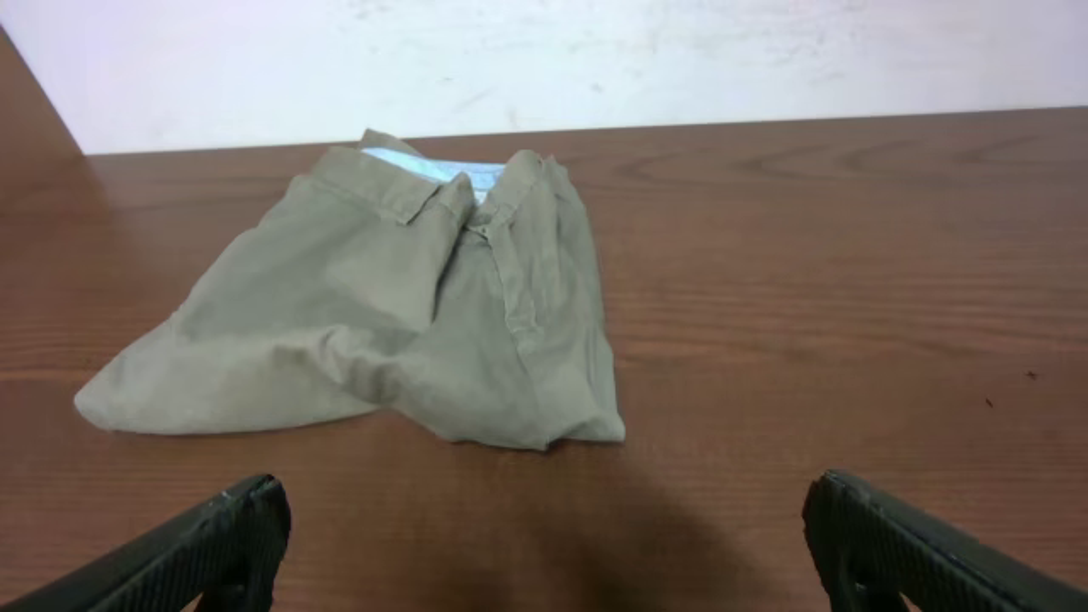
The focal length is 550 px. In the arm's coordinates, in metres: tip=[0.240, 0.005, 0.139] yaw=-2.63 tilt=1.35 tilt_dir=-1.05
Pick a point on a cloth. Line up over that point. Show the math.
Cloth: at (402, 296)
Spot straight below the gripper: below the image
Offset right in the image ≈ -0.090 m
Offset up in the image ≈ 0.207 m
Image right, in the arm's axes = (cos(yaw), sin(yaw)) = (cos(-2.63), sin(-2.63)) = (-0.872, -0.490)
Image up, in the arm's axes = (-sin(yaw), cos(yaw)) = (0.490, -0.872)
Move = offset right * image right + offset up * image up = -0.090 * (-0.872, -0.490) + 0.207 * (0.490, -0.872) = (0.180, -0.136) m
New position = tip + move = (0.240, 0.005) + (0.180, -0.136) = (0.420, -0.131) m
Distance to move = sqrt(0.180^2 + (-0.136)^2) = 0.226 m
Lined up to begin with (within 0.02 m)? 0.226 >= 0.02, so no
